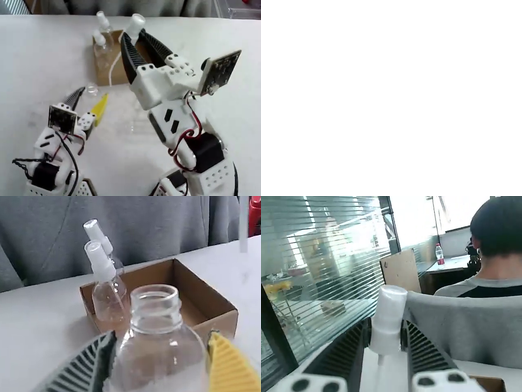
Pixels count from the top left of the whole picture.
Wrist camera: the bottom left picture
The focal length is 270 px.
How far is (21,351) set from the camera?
41.8cm

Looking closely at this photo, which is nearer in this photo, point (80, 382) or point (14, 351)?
point (80, 382)

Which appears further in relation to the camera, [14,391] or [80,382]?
[14,391]

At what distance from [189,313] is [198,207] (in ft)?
0.847

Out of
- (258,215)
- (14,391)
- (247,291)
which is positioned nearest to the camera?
(14,391)

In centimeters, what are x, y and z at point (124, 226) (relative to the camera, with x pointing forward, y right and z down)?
(55.3, -1.2, -13.8)

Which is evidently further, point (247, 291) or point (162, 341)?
point (247, 291)

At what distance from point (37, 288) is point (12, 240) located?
0.350ft

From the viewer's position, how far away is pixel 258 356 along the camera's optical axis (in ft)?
1.196

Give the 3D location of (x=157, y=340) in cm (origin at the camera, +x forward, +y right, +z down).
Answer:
(11.2, 1.1, 1.9)

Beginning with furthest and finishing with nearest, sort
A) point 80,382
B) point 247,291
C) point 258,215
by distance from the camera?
point 258,215 → point 247,291 → point 80,382

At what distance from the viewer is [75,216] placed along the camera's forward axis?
52.2 cm

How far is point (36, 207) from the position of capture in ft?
1.688

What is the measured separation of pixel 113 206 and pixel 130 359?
17.98 inches

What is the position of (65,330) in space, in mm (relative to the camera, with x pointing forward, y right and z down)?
(447, -105, 59)

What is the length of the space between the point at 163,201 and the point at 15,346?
37.6 cm

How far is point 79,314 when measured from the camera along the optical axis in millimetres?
478

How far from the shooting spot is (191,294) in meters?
0.458

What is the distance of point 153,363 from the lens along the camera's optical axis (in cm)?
11.2

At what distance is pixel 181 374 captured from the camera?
0.112 metres

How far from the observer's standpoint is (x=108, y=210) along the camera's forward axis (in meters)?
0.527

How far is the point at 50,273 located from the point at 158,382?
53.2 cm

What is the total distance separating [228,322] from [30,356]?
28.7 centimetres
